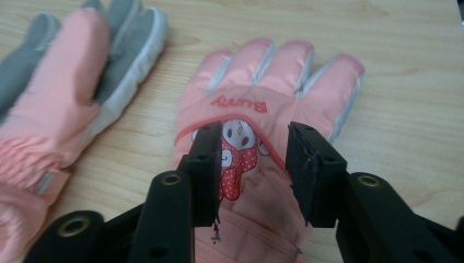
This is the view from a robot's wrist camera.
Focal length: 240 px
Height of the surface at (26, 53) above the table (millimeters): 22
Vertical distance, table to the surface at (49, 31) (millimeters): 16
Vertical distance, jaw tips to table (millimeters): 51
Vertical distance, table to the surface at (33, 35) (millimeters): 15
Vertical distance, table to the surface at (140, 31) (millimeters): 28
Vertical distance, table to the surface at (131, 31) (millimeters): 26
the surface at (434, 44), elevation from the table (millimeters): 0
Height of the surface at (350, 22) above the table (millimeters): 0
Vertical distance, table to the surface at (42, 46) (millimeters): 17
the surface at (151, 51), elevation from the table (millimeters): 22
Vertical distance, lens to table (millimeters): 157
